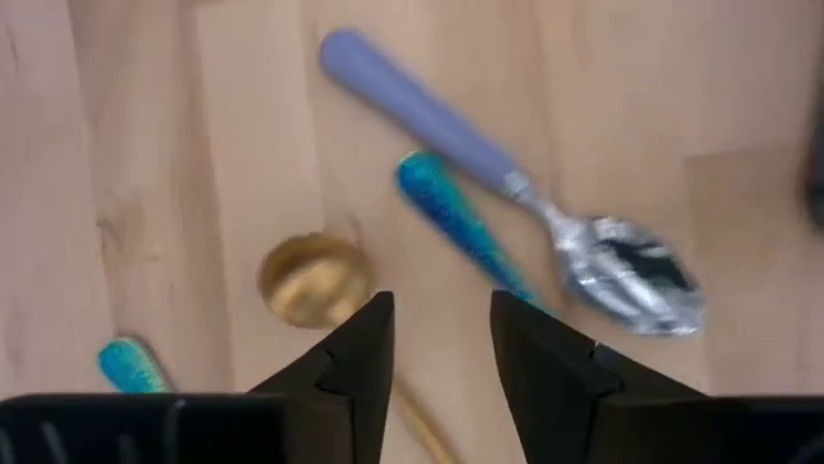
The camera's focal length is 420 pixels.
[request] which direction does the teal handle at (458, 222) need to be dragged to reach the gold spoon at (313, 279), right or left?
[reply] left
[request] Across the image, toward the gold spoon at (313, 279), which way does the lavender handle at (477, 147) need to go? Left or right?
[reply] left
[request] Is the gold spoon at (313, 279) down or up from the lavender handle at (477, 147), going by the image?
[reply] down
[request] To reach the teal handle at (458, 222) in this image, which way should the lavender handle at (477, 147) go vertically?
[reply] down
